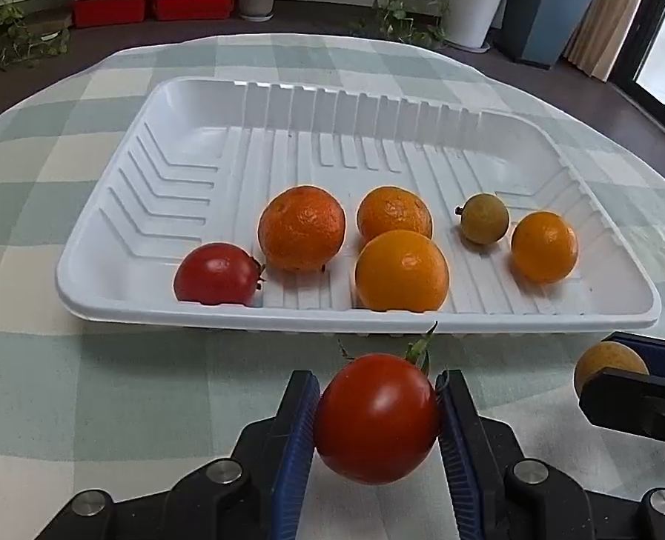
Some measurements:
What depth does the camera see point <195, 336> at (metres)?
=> 0.182
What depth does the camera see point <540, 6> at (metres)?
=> 1.757
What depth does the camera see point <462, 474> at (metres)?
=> 0.083
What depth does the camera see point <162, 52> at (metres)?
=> 0.374
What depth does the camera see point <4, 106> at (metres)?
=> 1.188
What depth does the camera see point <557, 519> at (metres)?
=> 0.062
